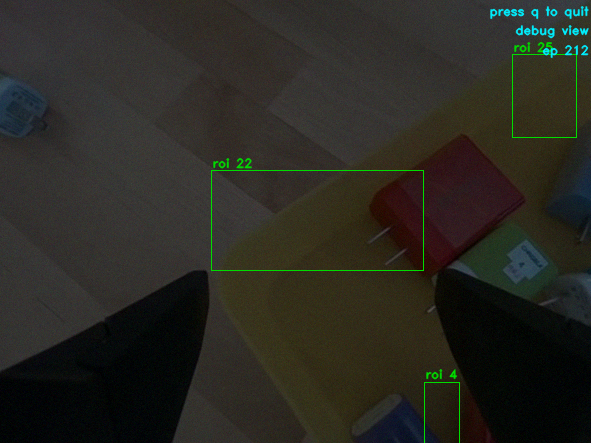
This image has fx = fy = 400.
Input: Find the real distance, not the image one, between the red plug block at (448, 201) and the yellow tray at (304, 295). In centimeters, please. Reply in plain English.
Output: The red plug block at (448, 201) and the yellow tray at (304, 295) are 8.4 cm apart.
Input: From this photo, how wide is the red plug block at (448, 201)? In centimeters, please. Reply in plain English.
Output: A gripper closing on the red plug block at (448, 201) needs an opening of about 5.9 cm.
